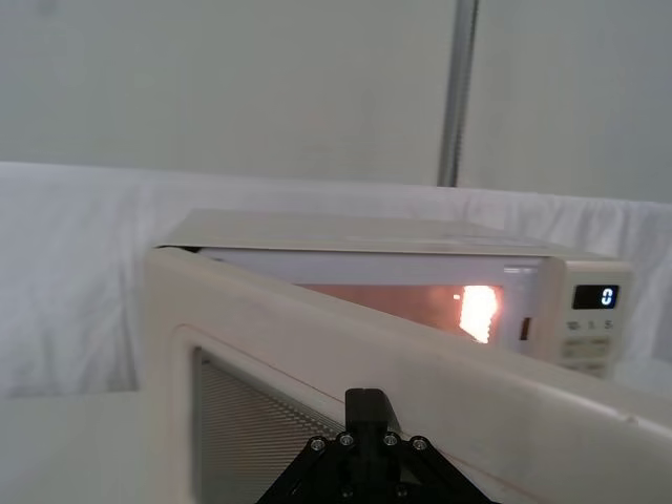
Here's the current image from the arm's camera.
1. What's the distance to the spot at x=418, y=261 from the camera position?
About 0.333m.
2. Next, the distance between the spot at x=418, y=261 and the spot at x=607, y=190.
About 0.932m.
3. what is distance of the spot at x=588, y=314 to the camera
About 0.388m.
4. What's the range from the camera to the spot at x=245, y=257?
About 0.298m.
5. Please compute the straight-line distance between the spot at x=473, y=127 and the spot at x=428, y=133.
About 0.107m.
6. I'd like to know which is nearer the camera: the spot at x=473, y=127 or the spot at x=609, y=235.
The spot at x=609, y=235.
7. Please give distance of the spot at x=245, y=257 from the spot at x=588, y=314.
About 0.319m.
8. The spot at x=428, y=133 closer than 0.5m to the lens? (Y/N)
N.
